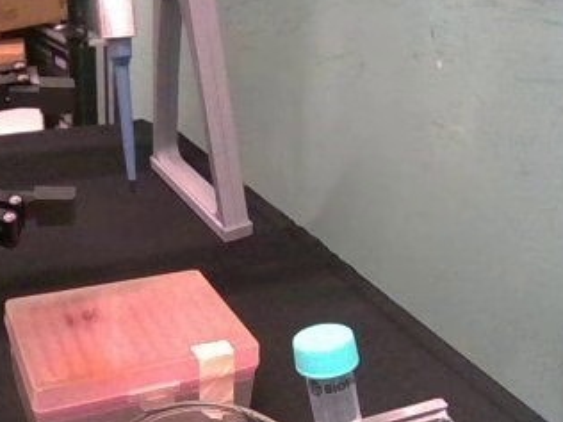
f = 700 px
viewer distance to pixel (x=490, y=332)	82 cm
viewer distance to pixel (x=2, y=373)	39 cm
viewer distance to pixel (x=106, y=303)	37 cm
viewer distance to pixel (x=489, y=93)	77 cm
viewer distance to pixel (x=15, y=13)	164 cm
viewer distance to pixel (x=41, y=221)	30 cm
